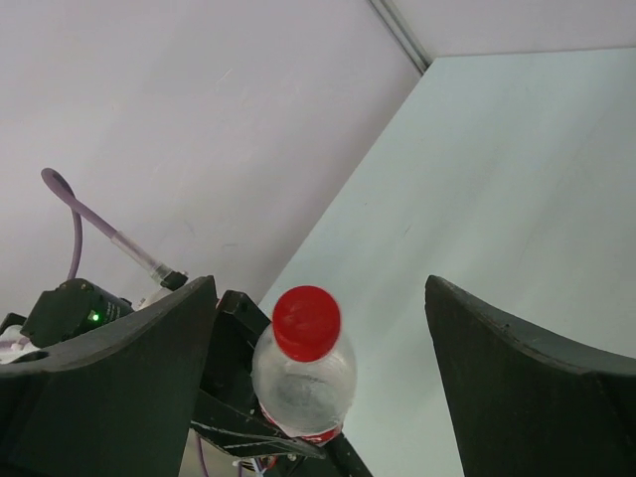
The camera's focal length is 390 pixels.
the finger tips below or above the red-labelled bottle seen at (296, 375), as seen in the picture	above
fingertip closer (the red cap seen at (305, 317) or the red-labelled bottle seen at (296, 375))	red cap
